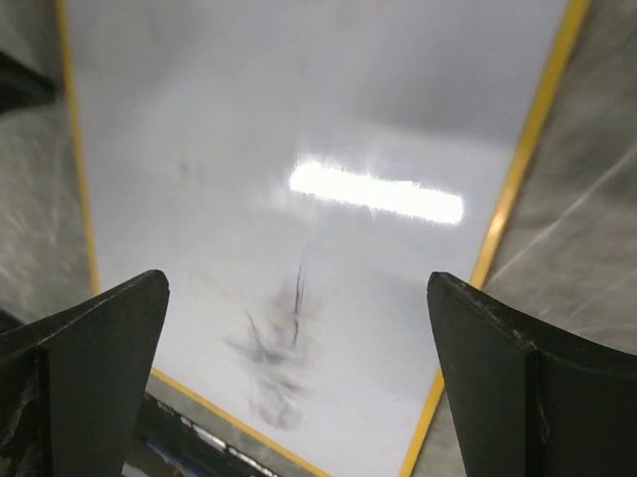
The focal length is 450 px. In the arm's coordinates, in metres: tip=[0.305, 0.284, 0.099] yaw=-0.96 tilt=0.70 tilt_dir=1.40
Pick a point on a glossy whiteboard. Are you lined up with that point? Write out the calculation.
Glossy whiteboard: at (305, 103)
Going straight down, the gripper lands at: (396, 202)
Error right in the image ≈ -0.051 m
Error up in the image ≈ 0.043 m
Image right, in the arm's axes = (cos(yaw), sin(yaw)) = (cos(-0.96), sin(-0.96)) = (0.574, -0.819)
Image up, in the arm's axes = (-sin(yaw), cos(yaw)) = (0.819, 0.574)
Move = error right × image right + error up × image up = -0.051 × (0.574, -0.819) + 0.043 × (0.819, 0.574) = (0.006, 0.066) m
New position = tip + move = (0.305, 0.284) + (0.006, 0.066) = (0.311, 0.350) m
Distance to move = √(0.006² + 0.066²) = 0.066 m
Lined up (within 0.02 m)? 0.066 ≥ 0.02, so no
